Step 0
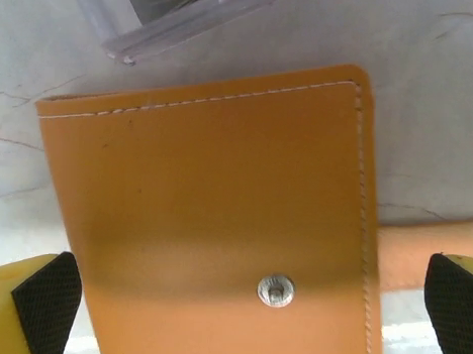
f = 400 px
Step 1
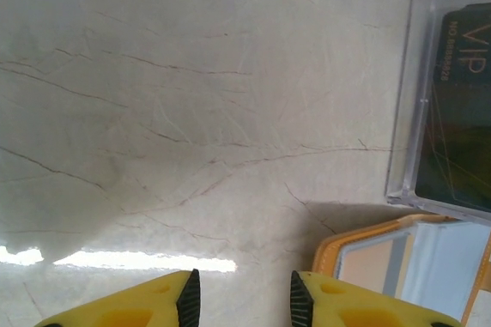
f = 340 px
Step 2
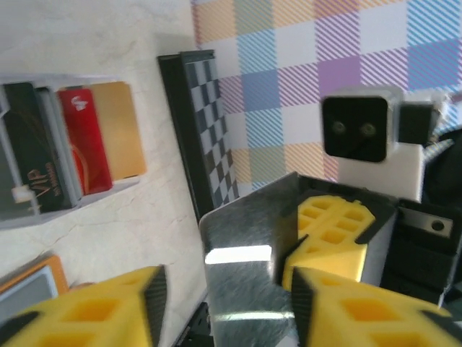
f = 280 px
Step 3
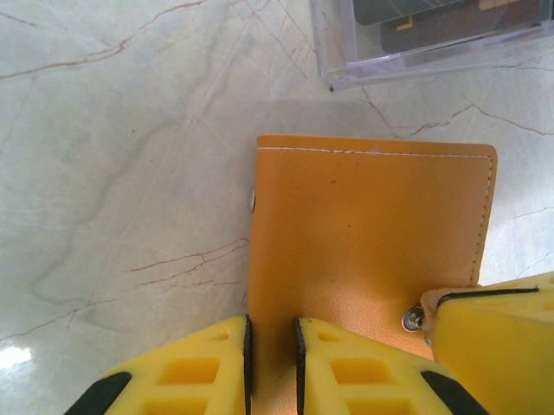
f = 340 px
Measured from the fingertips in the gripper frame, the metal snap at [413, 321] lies 4 centimetres to the right, 0 centimetres up and 1 centimetre forward.
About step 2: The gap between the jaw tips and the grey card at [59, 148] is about 17 centimetres.
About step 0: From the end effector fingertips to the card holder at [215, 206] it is 2 centimetres.
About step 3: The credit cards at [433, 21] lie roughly 9 centimetres from the fingertips.
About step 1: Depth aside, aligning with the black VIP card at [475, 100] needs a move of 10 centimetres to the right and 3 centimetres up.
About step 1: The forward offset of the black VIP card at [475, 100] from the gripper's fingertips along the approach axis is 7 centimetres.
